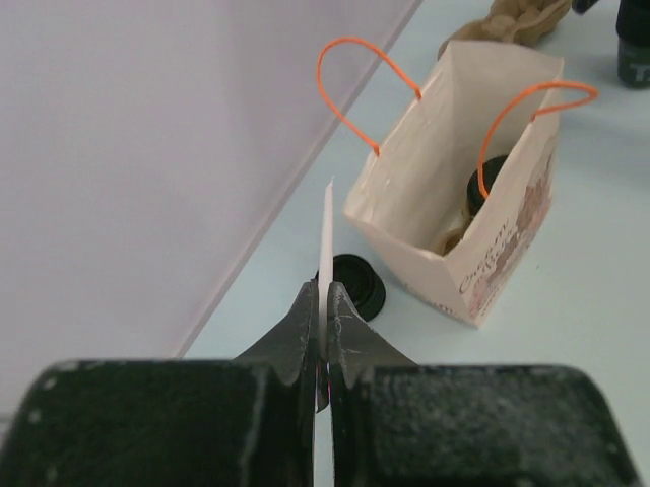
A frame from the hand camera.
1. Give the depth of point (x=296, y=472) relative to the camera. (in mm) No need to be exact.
It's 64 mm away.
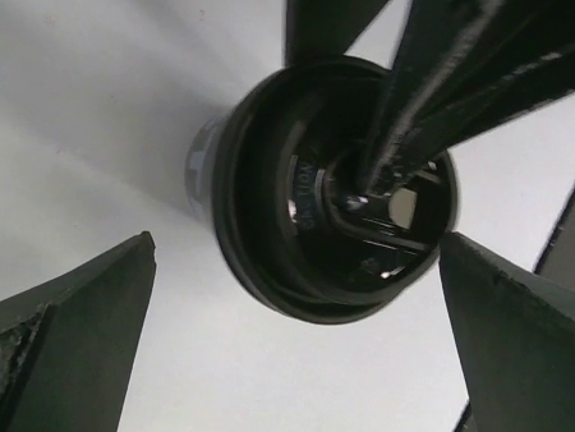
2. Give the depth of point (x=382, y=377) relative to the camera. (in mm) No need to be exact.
It's 308 mm away.
